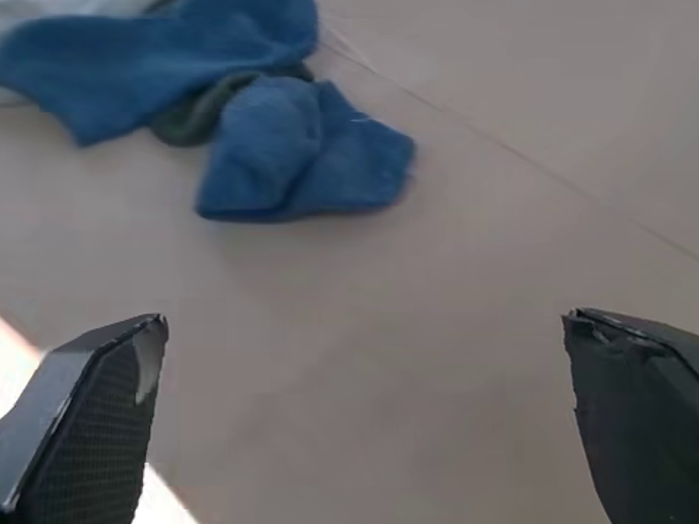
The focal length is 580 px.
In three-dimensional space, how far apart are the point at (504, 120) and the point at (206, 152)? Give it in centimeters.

My estimate is 14.5 centimeters.

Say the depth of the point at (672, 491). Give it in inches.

Depth: 2.8 inches.

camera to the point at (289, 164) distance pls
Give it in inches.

9.2 inches.

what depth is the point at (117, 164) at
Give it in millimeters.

Roughly 264 millimeters.

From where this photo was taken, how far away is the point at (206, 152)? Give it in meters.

The point at (206, 152) sits about 0.266 meters away.

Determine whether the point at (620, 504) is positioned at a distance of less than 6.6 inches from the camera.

Yes

